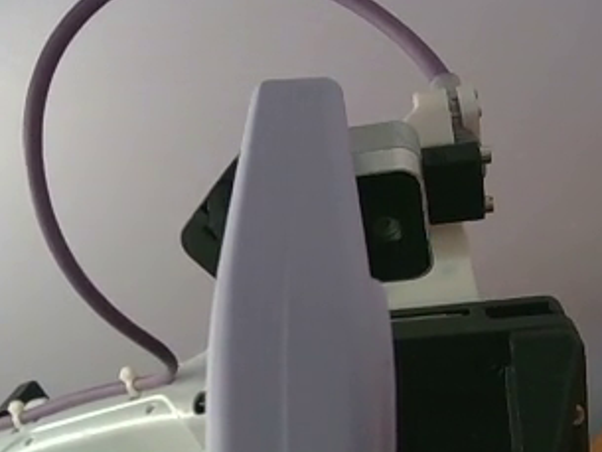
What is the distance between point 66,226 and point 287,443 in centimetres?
76.6

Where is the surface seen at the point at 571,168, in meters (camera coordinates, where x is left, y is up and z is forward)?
(-0.273, 0.058, 0.783)

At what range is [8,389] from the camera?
82.4 cm

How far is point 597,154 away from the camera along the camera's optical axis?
78.1cm

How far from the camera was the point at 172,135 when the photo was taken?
770 mm

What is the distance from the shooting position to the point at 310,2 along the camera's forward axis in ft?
2.457

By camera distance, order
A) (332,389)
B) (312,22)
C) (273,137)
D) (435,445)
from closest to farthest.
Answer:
1. (332,389)
2. (273,137)
3. (435,445)
4. (312,22)

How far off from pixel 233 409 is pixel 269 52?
0.720 meters

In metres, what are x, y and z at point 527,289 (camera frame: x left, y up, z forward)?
(-0.237, -0.066, 0.806)

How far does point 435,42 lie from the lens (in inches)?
29.94

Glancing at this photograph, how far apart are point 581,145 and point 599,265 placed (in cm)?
12.7

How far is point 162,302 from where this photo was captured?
0.803 meters

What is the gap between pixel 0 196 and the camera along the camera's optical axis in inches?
30.77

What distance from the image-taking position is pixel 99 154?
2.537 feet

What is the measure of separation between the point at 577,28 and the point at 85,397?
1.921ft

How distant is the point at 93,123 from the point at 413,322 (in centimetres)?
59.1

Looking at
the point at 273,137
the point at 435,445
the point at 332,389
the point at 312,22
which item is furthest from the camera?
the point at 312,22

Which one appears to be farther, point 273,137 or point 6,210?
point 6,210

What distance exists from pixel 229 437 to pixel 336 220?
0.025 metres

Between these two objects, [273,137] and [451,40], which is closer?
[273,137]

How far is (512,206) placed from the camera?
2.592 ft

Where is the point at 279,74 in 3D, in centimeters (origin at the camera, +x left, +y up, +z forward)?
(2.1, 14.9, 76.2)

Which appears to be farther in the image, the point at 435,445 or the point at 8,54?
the point at 8,54
